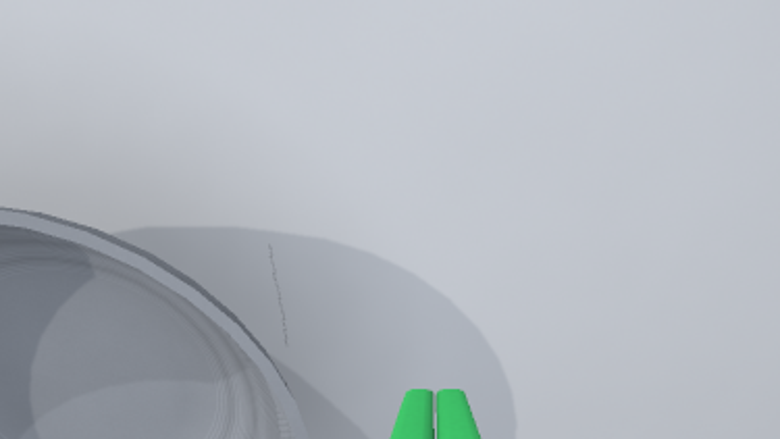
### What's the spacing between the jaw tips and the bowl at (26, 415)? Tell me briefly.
145 millimeters.

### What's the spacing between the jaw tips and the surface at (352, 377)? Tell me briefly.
92 millimeters.

